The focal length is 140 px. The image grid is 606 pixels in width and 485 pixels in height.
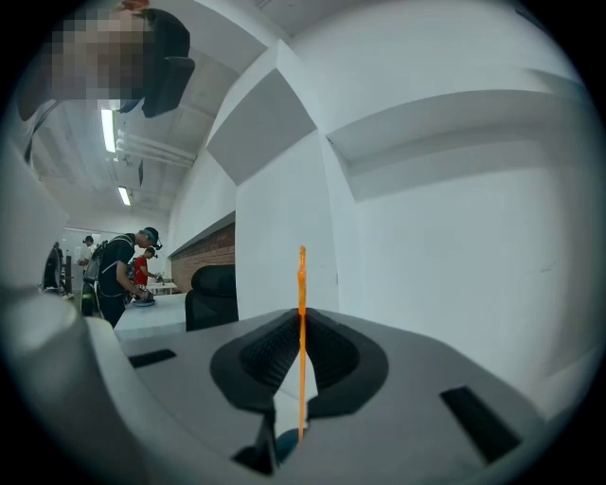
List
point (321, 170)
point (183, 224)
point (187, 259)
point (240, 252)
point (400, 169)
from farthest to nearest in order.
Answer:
point (187, 259) → point (183, 224) → point (240, 252) → point (400, 169) → point (321, 170)

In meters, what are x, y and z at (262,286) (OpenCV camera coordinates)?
(-0.115, 0.128, 0.385)

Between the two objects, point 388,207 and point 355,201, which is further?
point 355,201

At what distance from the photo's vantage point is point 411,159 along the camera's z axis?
0.322 metres

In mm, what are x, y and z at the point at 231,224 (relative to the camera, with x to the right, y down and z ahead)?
(-496, -111, 919)

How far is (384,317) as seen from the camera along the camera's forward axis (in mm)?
339

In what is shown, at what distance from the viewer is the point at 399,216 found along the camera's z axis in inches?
13.54

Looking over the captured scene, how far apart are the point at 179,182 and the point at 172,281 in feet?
8.610

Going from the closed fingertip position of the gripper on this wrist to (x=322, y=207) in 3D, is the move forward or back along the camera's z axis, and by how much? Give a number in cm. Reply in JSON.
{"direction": "forward", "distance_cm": 17.8}

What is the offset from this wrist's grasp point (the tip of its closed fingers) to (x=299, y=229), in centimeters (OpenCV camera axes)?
(-0.2, -7.8, 20.9)

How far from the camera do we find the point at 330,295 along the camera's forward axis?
0.255m

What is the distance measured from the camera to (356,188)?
16.60 inches

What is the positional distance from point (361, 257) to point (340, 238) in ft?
0.453

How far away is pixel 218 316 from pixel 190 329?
9.30 inches

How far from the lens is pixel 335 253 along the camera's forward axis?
25.9cm

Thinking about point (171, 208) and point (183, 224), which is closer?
point (183, 224)

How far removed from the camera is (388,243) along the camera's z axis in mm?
356

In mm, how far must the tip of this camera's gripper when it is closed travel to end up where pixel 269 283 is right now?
280

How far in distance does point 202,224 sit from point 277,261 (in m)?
0.973

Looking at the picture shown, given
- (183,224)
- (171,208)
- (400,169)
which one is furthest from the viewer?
(171,208)

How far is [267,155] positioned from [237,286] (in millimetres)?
462

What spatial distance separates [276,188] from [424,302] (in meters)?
0.496

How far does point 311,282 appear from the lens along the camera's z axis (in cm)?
28.3

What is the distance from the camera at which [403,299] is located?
0.317 metres

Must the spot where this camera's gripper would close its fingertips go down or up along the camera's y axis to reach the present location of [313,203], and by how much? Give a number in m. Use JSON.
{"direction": "up", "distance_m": 0.134}

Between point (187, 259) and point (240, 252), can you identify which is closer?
point (240, 252)

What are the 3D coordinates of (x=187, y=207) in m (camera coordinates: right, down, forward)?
(-1.437, -0.413, 1.469)
